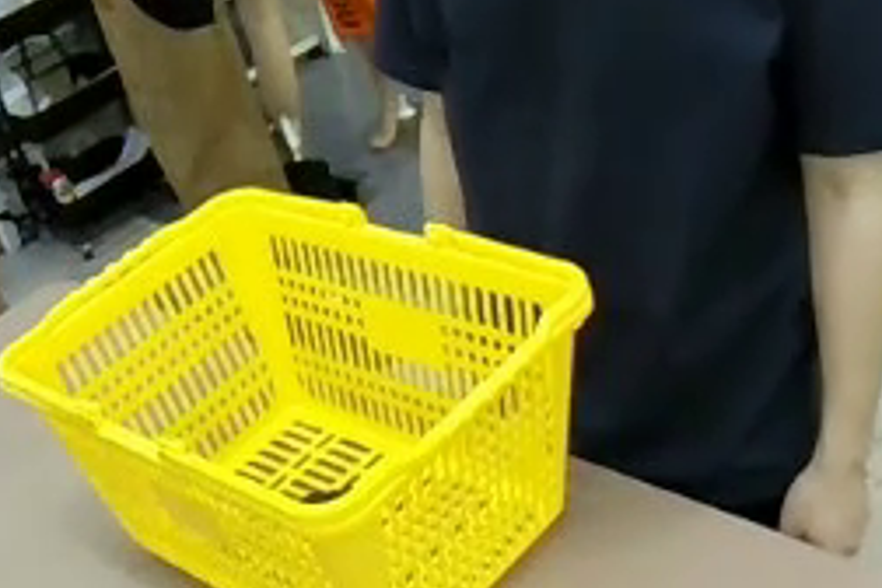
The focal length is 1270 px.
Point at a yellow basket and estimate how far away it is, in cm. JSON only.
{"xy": [309, 400], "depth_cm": 103.4}
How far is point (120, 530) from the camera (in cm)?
100.1
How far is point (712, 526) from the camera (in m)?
0.831
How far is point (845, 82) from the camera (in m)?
0.756
